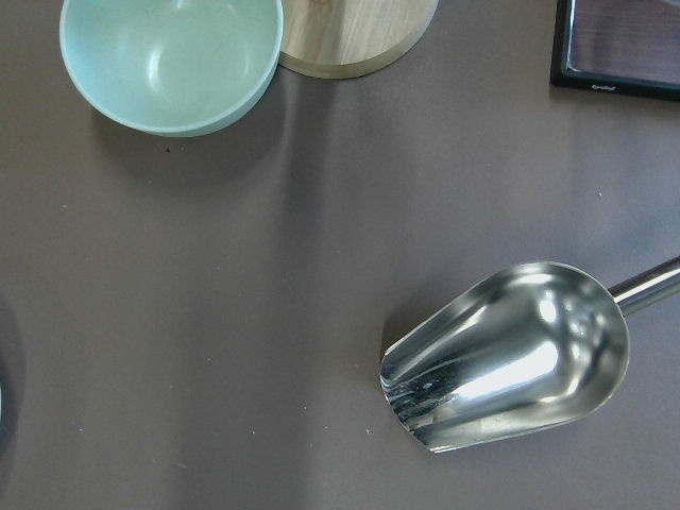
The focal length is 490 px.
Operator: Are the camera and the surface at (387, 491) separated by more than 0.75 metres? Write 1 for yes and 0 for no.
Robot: 0
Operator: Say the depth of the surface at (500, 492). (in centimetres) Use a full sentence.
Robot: The distance from the camera to the surface at (500, 492) is 31.7 centimetres.
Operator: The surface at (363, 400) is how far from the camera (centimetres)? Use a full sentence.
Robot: The range from the camera to the surface at (363, 400) is 32.4 centimetres.
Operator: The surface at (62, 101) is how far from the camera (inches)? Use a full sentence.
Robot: Looking through the camera, the surface at (62, 101) is about 13.7 inches away.
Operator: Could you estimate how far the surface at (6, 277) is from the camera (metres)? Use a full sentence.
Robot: The surface at (6, 277) sits 0.335 metres from the camera.
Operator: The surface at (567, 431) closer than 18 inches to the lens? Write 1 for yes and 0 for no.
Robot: 1
